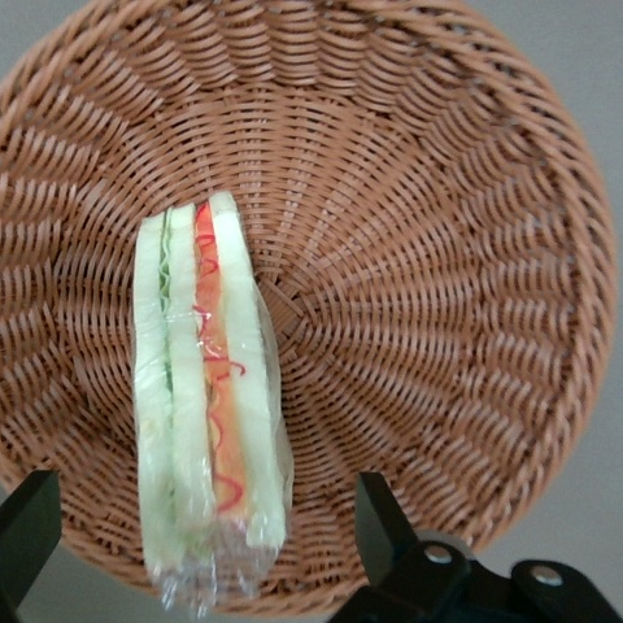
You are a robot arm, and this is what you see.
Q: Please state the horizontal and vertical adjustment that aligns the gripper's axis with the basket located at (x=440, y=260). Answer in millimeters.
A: 106 mm to the right; 66 mm up
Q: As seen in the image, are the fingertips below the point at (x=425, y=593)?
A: no
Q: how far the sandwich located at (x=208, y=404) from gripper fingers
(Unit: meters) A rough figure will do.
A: about 0.03 m
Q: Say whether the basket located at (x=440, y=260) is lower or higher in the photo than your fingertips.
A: higher
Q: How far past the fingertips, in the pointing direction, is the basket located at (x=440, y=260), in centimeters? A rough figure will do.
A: about 9 cm
